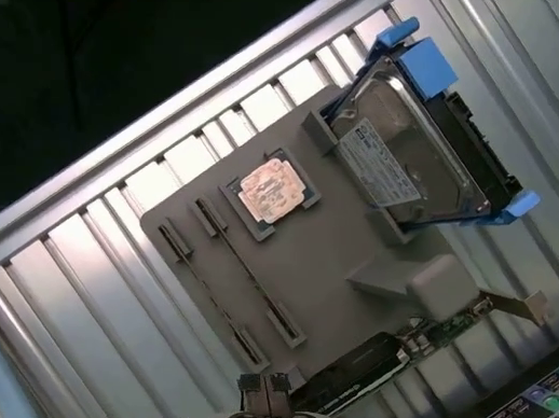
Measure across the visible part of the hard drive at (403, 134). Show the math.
True span ≈ 10.3 cm
Endpoints: (363, 75), (462, 220)
Span in the image = √((462 - 363)² + (220 - 75)²) = 176 px
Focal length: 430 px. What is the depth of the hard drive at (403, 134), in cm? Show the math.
Distance from the camera = focal length · true span / span in the image = 430 · 10.3 / 176 = 25.2 cm
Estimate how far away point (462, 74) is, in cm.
37.2
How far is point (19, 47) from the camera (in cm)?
119.3
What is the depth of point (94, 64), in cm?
118.1
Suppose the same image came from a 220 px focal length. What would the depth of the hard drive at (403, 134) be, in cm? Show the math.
Distance from the camera = focal length · true span / span in the image = 220 · 10.3 / 176 = 12.9 cm
